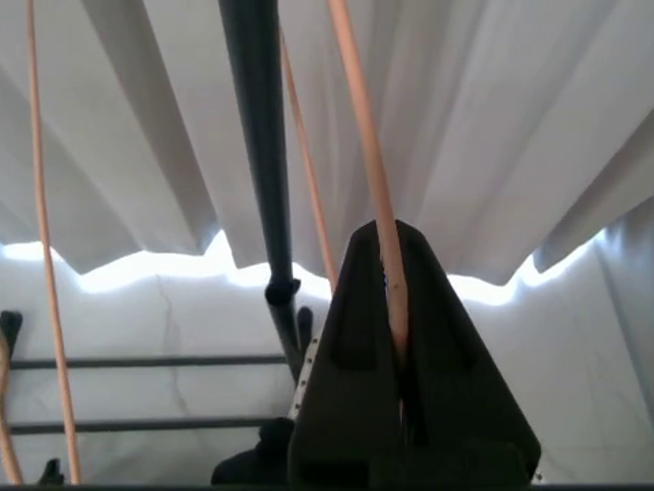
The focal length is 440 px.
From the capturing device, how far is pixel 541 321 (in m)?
1.164

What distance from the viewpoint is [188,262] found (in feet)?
3.884

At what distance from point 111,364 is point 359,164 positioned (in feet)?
2.575

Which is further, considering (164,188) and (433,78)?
(164,188)

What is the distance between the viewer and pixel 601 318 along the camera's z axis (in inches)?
46.22

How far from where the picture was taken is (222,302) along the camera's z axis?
1.161 m

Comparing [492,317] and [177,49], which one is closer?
[177,49]

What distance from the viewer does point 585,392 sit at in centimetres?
110.1

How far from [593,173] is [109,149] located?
33.65 inches

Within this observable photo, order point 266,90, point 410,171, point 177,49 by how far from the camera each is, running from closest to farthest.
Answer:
point 266,90 → point 177,49 → point 410,171

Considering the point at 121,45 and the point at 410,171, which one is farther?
the point at 410,171

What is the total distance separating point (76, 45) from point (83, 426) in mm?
838

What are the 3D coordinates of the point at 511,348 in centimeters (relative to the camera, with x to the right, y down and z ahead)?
(48.7, 27.1, 113.6)

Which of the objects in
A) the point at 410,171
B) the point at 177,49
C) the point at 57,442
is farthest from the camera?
the point at 57,442

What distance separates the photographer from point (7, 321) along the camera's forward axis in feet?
3.601

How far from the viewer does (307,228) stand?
98.1cm

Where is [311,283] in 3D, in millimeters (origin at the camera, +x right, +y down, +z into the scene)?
(-40, 99, 1180)

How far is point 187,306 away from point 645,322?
119.8cm

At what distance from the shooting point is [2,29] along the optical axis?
1.897ft

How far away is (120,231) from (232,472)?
64.3cm

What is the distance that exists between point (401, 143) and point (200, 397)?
0.759 meters

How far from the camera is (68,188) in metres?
0.885

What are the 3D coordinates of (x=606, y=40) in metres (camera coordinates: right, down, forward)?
(0.358, -0.262, 0.541)
